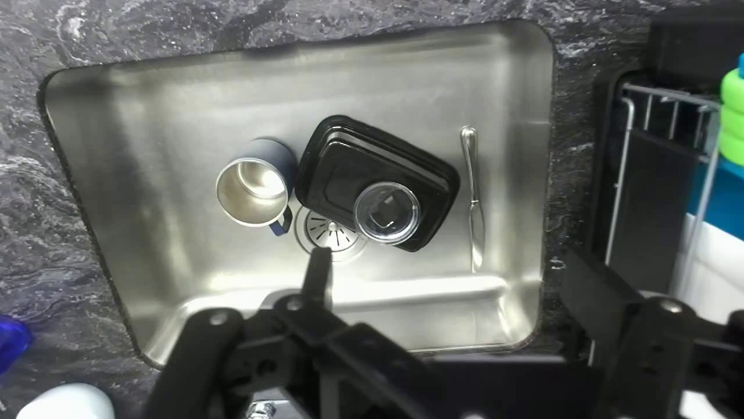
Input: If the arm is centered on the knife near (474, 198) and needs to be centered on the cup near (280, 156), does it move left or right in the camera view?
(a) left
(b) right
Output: a
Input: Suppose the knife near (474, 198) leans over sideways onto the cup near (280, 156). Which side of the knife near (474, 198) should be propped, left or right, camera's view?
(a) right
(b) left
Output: b
